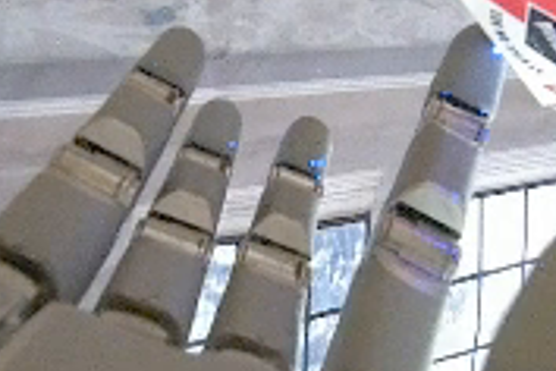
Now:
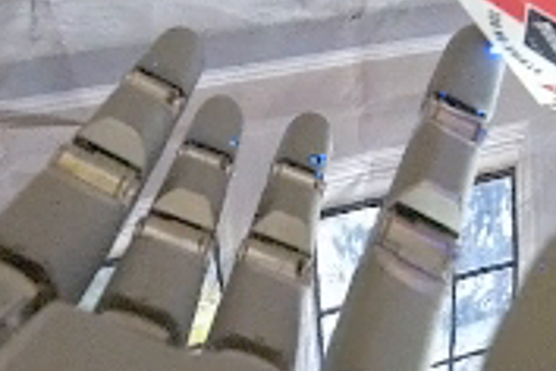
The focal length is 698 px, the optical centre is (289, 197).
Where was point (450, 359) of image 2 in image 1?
out of view
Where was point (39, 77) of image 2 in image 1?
out of view
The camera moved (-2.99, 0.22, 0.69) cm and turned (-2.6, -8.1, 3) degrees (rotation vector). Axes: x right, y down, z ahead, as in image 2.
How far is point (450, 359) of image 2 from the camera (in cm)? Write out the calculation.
Same point in image 1: out of view, so can't triangulate
Depth by eye ≈ 54.5 cm
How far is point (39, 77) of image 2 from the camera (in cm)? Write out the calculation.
Same point in image 1: out of view, so can't triangulate
Depth by eye ≈ 40.0 cm
